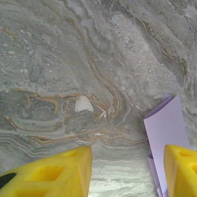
Q1. how far is the paper near (167, 126) away from the gripper tips
A1. 18.5 cm

